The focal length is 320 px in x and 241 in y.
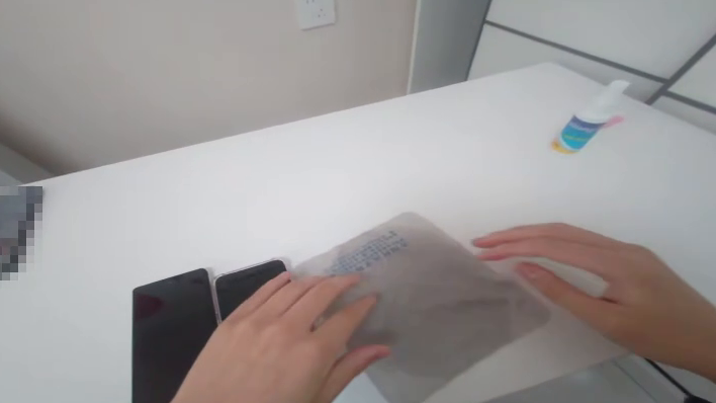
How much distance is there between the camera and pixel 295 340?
185 millimetres

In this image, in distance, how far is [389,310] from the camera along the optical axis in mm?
278

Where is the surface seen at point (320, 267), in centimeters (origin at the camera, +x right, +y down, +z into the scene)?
(-3.9, 8.3, 31.0)

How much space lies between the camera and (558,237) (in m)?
0.244

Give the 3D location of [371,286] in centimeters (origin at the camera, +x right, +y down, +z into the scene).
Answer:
(0.9, 9.8, 28.9)

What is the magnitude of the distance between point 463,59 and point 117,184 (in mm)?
784

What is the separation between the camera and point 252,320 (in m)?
0.196

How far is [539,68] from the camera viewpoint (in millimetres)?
508

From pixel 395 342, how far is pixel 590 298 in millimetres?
139

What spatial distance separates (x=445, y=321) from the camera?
27.3 cm

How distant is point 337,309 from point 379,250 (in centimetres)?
11.1

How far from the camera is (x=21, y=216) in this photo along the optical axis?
36.7 centimetres

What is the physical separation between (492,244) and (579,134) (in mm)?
213

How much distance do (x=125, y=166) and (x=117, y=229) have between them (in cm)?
11.0

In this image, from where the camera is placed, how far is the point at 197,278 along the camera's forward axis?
292mm

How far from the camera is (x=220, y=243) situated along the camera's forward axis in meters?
0.382

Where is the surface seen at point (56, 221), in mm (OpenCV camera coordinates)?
(-398, 36, 383)

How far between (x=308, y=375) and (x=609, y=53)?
0.692 meters
